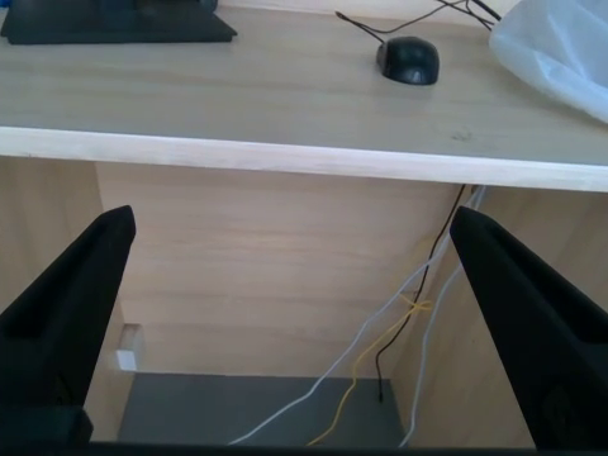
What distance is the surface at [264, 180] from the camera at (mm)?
765 millimeters
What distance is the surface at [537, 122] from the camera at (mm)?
304 millimeters
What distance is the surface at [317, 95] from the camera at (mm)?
297 millimeters
